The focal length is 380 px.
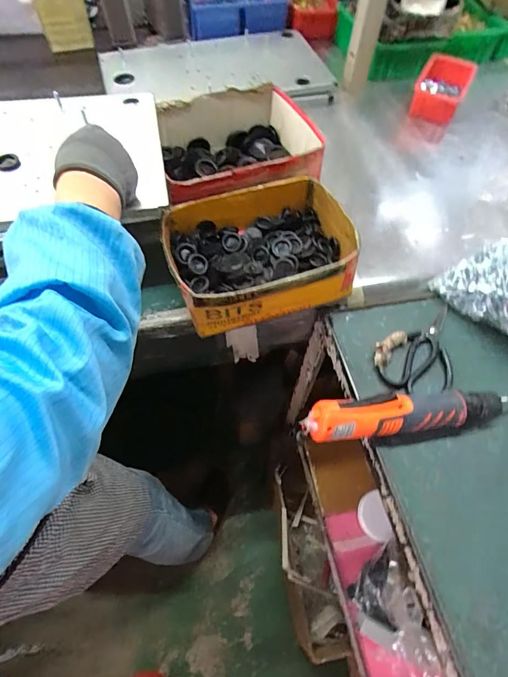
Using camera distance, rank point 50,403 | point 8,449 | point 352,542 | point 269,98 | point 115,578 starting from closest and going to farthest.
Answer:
point 8,449
point 50,403
point 269,98
point 352,542
point 115,578

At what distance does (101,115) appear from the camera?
1.848 feet

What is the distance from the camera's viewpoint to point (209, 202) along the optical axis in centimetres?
55.4

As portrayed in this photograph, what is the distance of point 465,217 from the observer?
27.75 inches

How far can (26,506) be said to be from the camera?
7.73 inches

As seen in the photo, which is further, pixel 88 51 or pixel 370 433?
pixel 88 51

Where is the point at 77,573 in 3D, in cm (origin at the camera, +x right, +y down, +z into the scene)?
(-21.0, 28.0, 44.1)

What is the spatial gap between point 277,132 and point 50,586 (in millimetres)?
750

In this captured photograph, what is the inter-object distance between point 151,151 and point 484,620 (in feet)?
2.195

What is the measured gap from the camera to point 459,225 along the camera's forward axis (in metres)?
0.711

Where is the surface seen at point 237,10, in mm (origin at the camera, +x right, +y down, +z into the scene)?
(-37, -735, 879)

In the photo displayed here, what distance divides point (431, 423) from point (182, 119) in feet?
1.997

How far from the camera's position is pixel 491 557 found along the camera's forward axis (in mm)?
394

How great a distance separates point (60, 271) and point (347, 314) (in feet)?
1.283

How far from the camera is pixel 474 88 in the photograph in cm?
88.4

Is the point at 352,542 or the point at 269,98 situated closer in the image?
the point at 269,98

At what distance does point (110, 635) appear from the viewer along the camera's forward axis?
0.928 m

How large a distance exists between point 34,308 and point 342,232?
42.1cm

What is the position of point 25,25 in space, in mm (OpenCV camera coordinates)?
(-516, -706, 883)

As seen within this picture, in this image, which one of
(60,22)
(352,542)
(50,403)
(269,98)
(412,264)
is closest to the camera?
(50,403)

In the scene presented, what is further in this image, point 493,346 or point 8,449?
point 493,346

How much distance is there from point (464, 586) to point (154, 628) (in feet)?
2.895

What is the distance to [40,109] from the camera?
0.543 metres
